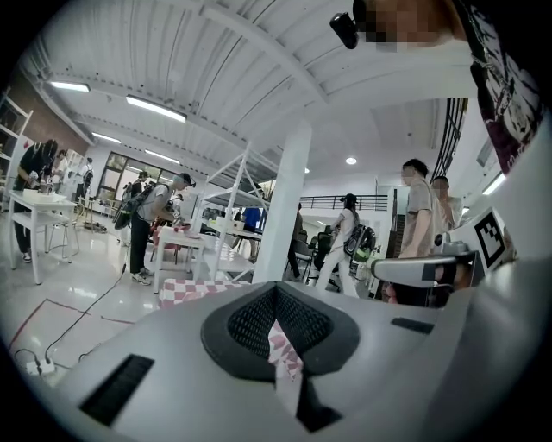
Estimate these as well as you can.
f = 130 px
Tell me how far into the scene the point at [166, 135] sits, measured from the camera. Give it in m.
2.678 m

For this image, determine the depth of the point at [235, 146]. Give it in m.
2.604 m

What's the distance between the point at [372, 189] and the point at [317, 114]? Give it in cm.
562.3 cm

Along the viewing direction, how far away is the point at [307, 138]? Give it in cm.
154.4 cm

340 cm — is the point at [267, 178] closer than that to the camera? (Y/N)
Y

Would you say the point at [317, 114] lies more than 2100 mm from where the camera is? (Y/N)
N

